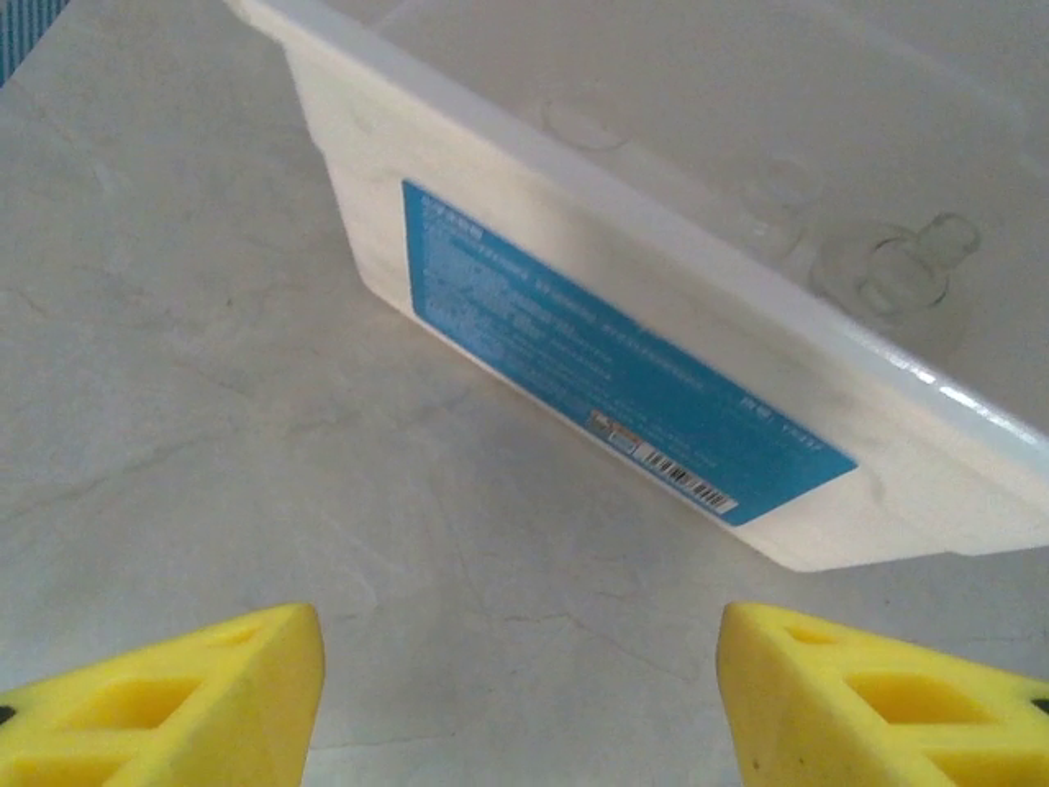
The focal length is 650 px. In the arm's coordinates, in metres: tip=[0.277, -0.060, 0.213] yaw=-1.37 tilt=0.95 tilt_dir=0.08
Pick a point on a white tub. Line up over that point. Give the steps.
White tub: at (836, 450)
Going straight down, the gripper lands at: (442, 699)
Gap right in the image ≈ 0.112 m
Gap up in the image ≈ 0.066 m
Image right, in the arm's axes = (cos(yaw), sin(yaw)) = (cos(-1.37), sin(-1.37)) = (0.199, -0.980)
Image up, in the arm's axes = (-sin(yaw), cos(yaw)) = (0.980, 0.199)
Move = gap right × image right + gap up × image up = 0.112 × (0.199, -0.980) + 0.066 × (0.980, 0.199) = (0.087, -0.097) m
New position = tip + move = (0.277, -0.060) + (0.087, -0.097) = (0.364, -0.157) m
Distance to move = √(0.087² + (-0.097)²) = 0.130 m
Lined up before moving (within 0.02 m)? 0.130 ≥ 0.02, so no
